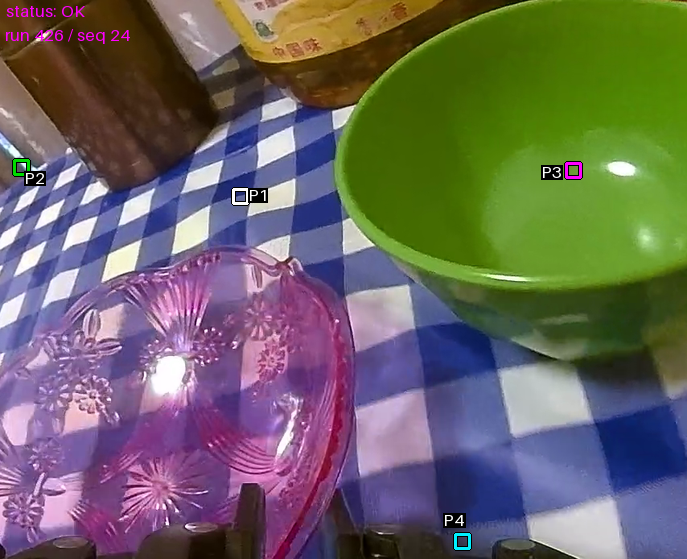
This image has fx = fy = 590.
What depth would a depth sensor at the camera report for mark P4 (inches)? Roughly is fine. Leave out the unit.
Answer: 7
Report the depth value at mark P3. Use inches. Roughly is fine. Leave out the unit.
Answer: 9
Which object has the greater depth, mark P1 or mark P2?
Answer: mark P2
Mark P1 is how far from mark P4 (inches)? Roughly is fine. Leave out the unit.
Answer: 10
